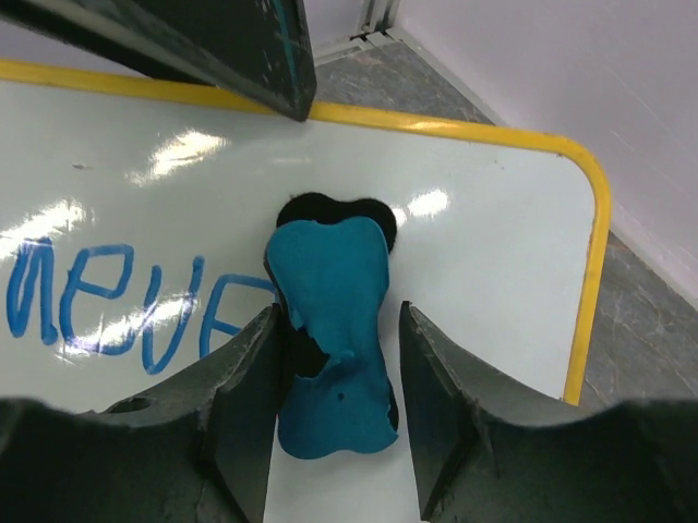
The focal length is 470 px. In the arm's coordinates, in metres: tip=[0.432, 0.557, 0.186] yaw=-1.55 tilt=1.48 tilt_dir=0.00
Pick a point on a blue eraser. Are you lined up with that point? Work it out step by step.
Blue eraser: at (324, 258)
Where the gripper would land if it went straight down: (341, 315)
Offset right in the picture: about -0.009 m
Offset up in the picture: about 0.003 m
Picture right, in the arm's axes = (cos(yaw), sin(yaw)) = (cos(-1.55), sin(-1.55)) = (0.021, -1.000)
Picture up, in the arm's axes = (-sin(yaw), cos(yaw)) = (1.000, 0.021)
Move = offset right * picture right + offset up * picture up = -0.009 * (0.021, -1.000) + 0.003 * (1.000, 0.021) = (0.003, 0.009) m
Target = tip + move = (0.432, 0.557) + (0.003, 0.009) = (0.435, 0.566) m
Distance to move = sqrt(0.003^2 + 0.009^2) = 0.009 m
Lined up (within 0.02 m)? 0.009 < 0.02, so yes
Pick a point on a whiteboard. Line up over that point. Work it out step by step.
Whiteboard: at (116, 177)
Where the gripper would land if it went straight down: (341, 315)
Offset right in the picture: about -0.071 m
Offset up in the picture: about 0.029 m
Picture right, in the arm's axes = (cos(yaw), sin(yaw)) = (cos(-1.55), sin(-1.55)) = (0.021, -1.000)
Picture up, in the arm's axes = (-sin(yaw), cos(yaw)) = (1.000, 0.021)
Move = offset right * picture right + offset up * picture up = -0.071 * (0.021, -1.000) + 0.029 * (1.000, 0.021) = (0.028, 0.072) m
Target = tip + move = (0.432, 0.557) + (0.028, 0.072) = (0.460, 0.629) m
Distance to move = sqrt(0.028^2 + 0.072^2) = 0.077 m
Lined up before moving (within 0.02 m)? 0.077 >= 0.02, so no
